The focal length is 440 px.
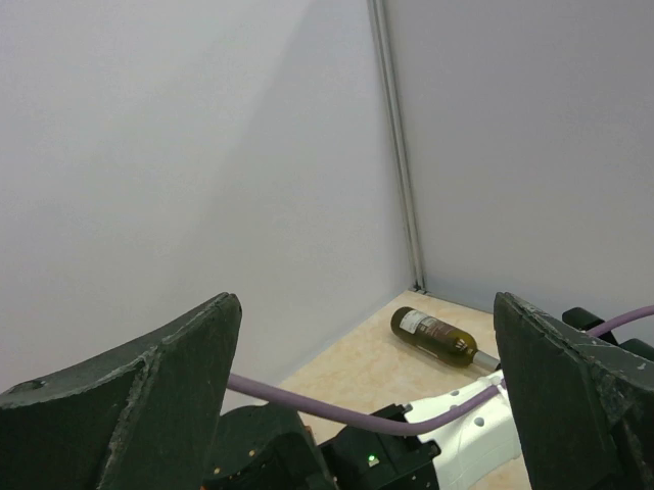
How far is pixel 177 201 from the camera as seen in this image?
792 mm

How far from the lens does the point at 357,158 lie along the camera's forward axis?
1052 mm

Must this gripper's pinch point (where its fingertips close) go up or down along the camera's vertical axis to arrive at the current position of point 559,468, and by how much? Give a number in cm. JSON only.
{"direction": "down", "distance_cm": 3.1}

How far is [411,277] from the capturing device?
1.26 meters

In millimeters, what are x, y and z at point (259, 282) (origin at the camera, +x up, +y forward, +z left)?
(-77, 928, 138)

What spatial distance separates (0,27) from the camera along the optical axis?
0.60 m

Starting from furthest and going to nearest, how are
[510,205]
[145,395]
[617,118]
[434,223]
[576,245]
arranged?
[434,223], [510,205], [576,245], [617,118], [145,395]

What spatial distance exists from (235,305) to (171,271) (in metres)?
0.70

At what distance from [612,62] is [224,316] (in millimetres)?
834

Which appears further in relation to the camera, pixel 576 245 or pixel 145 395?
pixel 576 245

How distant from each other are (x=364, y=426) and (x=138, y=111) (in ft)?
2.09

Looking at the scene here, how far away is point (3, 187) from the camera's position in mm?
635

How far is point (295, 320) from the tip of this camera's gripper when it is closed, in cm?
87.5

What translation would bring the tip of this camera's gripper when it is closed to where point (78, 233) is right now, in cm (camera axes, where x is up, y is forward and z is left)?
(3.7, 55.3, 39.0)

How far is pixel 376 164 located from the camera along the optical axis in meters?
1.10

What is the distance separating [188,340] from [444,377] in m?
0.85

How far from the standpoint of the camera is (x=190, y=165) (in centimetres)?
79.6

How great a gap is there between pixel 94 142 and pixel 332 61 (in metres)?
0.51

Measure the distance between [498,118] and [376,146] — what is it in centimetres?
30.3

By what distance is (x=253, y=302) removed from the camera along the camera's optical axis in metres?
0.93

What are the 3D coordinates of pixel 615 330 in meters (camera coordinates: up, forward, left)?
(-0.182, 0.886, -0.615)

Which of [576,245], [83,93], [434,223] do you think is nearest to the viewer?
[83,93]

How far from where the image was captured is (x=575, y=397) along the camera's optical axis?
0.09 metres

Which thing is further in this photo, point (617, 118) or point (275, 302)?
point (275, 302)

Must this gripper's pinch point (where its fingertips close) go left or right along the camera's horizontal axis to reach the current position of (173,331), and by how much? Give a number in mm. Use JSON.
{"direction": "left", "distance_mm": 49}

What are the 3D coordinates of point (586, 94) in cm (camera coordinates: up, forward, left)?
(27.2, 75.2, -46.6)

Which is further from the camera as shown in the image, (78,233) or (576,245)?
(576,245)
